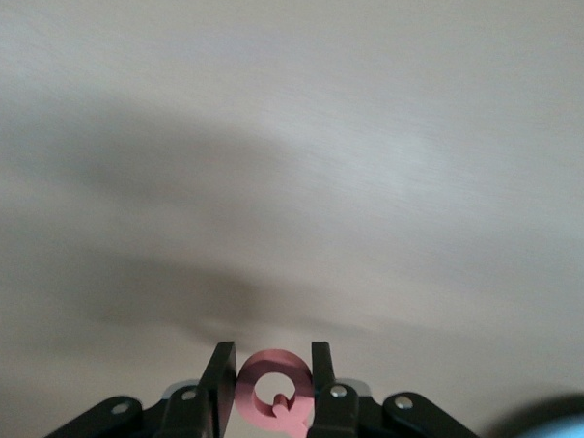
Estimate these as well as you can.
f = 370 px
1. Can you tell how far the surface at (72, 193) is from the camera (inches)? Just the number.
7.8
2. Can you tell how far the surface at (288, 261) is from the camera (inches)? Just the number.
8.3
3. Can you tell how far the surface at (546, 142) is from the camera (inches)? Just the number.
8.2
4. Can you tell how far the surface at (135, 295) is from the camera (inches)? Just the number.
8.2
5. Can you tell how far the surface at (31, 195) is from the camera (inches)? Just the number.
7.7
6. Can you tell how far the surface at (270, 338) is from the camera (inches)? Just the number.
8.6
